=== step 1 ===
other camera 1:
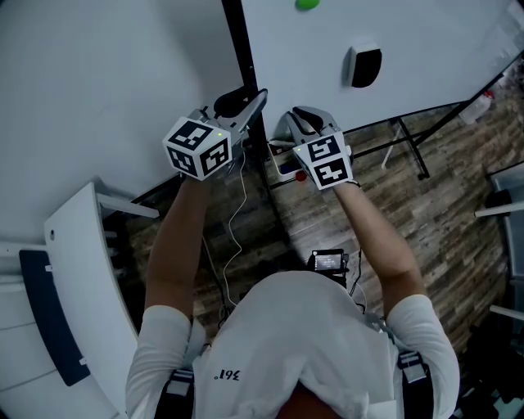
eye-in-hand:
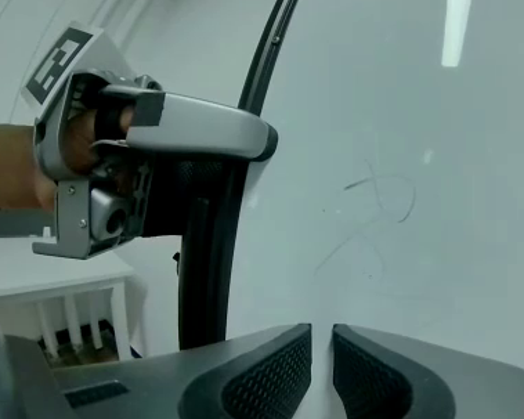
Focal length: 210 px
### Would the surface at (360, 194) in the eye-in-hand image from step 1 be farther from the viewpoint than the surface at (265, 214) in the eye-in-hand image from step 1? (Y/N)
N

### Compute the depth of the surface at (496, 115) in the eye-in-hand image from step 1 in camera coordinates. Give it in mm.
66 mm

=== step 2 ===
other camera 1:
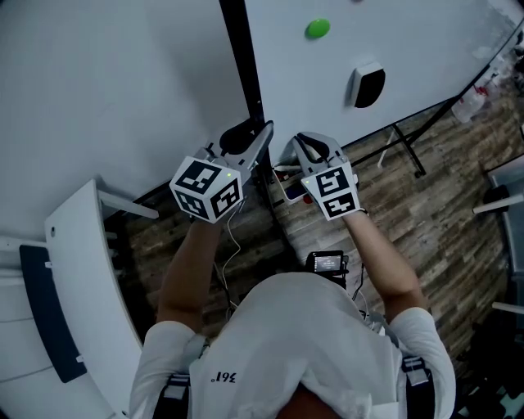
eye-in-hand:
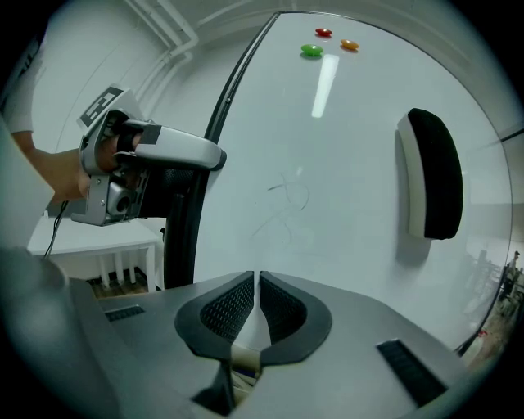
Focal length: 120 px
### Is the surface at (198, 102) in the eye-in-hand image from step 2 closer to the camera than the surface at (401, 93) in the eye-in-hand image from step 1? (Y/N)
N

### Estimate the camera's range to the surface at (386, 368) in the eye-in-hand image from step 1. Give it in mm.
53 mm

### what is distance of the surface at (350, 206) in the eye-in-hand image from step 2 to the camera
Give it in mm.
101 mm

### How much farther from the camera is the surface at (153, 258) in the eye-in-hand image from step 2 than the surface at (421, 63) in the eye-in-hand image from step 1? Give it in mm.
633 mm

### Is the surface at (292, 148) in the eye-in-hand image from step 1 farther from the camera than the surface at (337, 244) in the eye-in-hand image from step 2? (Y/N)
Y

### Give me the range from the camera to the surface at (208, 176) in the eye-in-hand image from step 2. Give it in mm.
122 mm

